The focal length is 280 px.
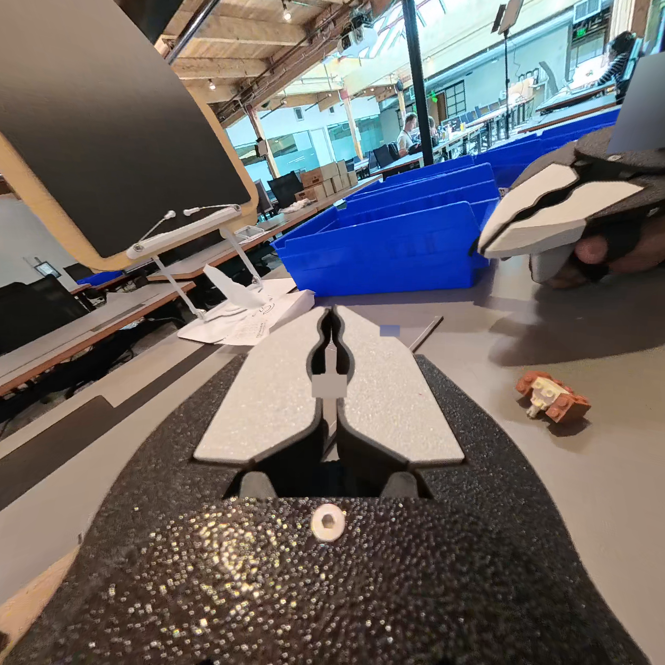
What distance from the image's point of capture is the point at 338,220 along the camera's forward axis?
0.572 metres

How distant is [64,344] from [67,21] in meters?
1.379

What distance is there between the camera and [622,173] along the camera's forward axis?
186mm

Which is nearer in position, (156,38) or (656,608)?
(656,608)

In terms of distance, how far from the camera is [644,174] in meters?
0.180

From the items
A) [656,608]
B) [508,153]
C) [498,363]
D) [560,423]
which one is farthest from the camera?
[508,153]

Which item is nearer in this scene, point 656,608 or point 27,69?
point 656,608

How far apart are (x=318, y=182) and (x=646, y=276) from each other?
3038 millimetres

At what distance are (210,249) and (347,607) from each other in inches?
97.48

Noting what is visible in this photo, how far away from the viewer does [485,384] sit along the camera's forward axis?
0.695 feet

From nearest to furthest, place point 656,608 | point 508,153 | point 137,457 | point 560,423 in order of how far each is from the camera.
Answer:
point 137,457
point 656,608
point 560,423
point 508,153

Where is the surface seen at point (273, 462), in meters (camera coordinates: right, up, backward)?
(-0.014, -0.030, -0.065)

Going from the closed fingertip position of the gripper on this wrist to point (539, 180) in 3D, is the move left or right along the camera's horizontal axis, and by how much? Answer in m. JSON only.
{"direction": "right", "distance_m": 0.154}

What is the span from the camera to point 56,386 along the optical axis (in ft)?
4.329

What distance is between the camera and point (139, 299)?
168.9 centimetres

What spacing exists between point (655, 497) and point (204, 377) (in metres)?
0.389

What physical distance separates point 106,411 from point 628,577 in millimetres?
486

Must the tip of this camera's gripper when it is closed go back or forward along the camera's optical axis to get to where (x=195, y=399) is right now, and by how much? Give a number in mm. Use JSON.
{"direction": "back", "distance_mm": 65}

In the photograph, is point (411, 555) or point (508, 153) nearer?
point (411, 555)

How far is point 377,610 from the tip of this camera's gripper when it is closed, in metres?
0.115

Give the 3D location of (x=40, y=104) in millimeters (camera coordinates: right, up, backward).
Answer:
(-416, 324, -396)

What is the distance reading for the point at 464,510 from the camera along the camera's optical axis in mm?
54

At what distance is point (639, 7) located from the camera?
3.335 m

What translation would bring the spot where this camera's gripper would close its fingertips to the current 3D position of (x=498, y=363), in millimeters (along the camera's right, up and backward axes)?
(134, -36, -81)

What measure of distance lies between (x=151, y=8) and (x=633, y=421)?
400.9 centimetres

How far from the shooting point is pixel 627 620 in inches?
4.07

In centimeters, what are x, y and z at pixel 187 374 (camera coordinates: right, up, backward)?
(-19.8, -5.7, -38.0)
